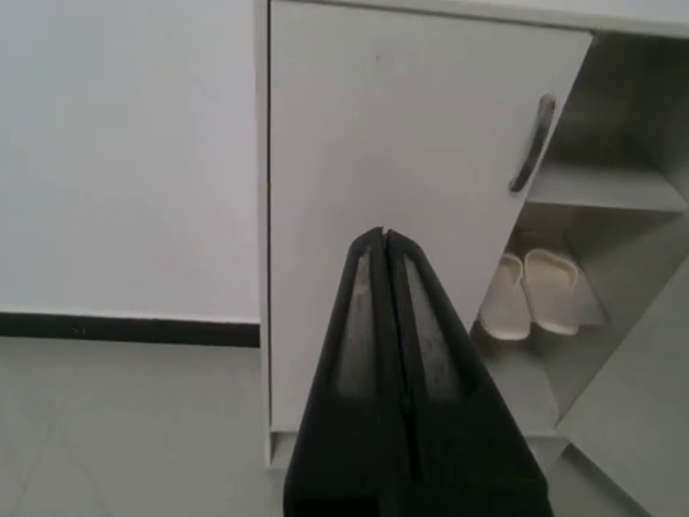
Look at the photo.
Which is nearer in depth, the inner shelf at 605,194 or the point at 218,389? the inner shelf at 605,194
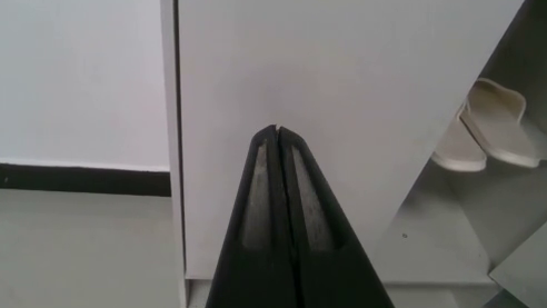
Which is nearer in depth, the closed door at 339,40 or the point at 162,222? the closed door at 339,40
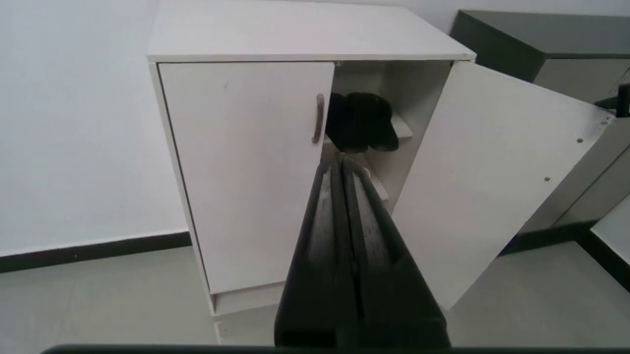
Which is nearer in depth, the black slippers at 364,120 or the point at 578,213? the black slippers at 364,120
